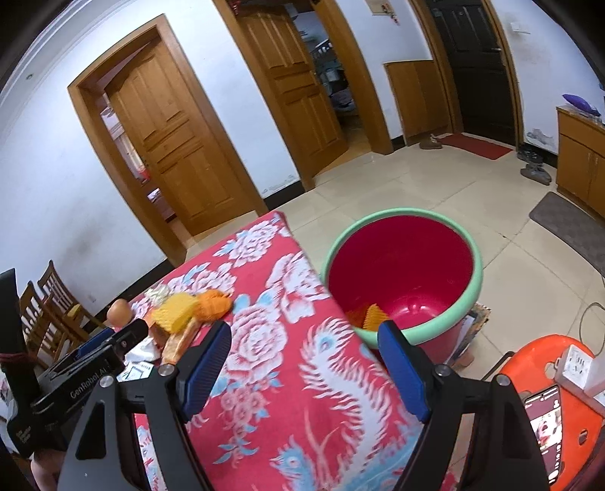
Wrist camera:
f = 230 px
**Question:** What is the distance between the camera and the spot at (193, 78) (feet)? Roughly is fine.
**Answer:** 4

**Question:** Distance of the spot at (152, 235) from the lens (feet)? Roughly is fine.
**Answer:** 5

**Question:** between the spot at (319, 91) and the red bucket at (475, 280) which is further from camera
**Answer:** spot at (319, 91)

